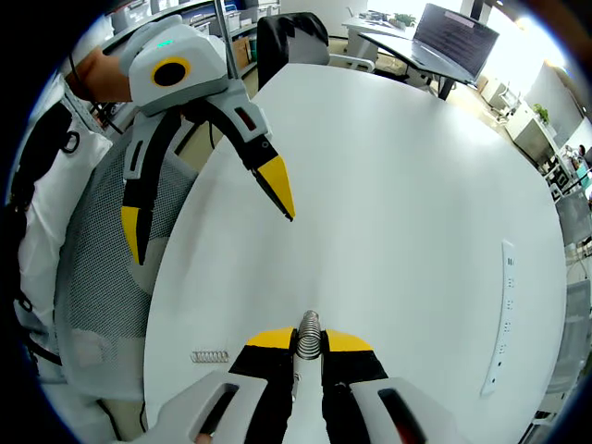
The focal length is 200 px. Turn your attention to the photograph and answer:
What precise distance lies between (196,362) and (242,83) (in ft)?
1.033

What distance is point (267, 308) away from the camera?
0.714 ft

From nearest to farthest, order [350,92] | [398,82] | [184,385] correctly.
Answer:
[184,385] → [350,92] → [398,82]

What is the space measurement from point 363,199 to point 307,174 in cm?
8.8

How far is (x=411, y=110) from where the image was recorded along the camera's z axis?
1.111 ft

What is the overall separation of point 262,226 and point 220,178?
0.112m

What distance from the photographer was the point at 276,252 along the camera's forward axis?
0.785ft

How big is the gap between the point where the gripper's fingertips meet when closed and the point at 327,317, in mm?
96

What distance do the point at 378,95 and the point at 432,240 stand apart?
35.8cm

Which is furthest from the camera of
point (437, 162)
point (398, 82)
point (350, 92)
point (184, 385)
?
point (398, 82)

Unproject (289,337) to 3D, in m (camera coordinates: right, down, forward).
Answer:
(-0.008, 0.052, 0.091)

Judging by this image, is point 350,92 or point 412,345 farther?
point 350,92

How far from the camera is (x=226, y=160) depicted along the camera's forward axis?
291 millimetres

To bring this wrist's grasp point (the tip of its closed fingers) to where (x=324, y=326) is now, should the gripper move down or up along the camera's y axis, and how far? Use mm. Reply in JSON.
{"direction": "down", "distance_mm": 43}

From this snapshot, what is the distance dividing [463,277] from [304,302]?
240 millimetres

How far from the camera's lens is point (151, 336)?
200 millimetres

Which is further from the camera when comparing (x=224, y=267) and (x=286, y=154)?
(x=286, y=154)

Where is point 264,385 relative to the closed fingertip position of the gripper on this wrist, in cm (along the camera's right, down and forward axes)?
(-1.8, -1.2, -7.4)

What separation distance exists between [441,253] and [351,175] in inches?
6.96

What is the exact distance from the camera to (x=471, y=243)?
0.236m

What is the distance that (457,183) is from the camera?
0.273m

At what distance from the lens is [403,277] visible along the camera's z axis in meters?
0.225

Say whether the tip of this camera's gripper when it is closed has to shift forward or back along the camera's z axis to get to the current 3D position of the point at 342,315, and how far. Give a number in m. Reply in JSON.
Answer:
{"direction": "forward", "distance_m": 0.088}

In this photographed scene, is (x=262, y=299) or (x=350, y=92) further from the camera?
(x=350, y=92)

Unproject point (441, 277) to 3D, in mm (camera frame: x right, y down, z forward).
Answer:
(191, 58, 222)

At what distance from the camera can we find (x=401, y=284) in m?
0.222

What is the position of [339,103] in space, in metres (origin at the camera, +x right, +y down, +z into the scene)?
(0.071, -0.279, 0.338)
